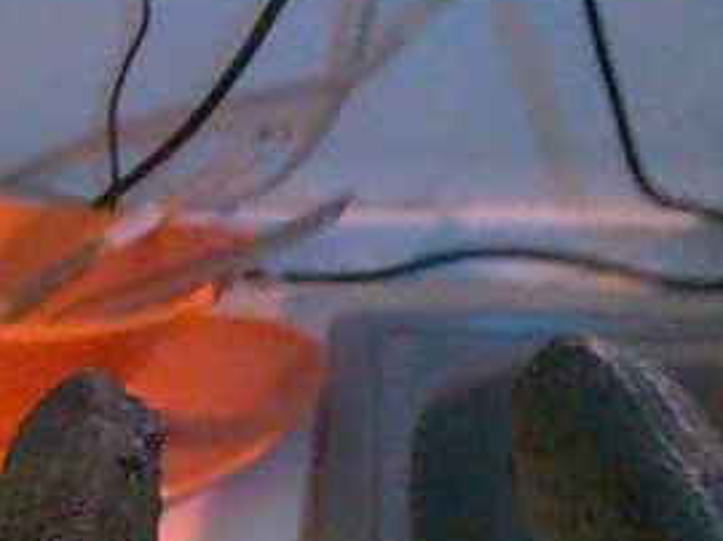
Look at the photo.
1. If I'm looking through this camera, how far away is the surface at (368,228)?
57.6 cm.
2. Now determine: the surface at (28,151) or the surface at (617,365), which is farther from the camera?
The surface at (28,151).
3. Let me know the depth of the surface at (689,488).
7.5 cm.
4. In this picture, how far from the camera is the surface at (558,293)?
56.0 cm.
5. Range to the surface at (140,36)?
53.5 cm.
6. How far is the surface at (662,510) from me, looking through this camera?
7.5 cm.
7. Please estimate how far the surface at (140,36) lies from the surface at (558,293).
24.6 cm.
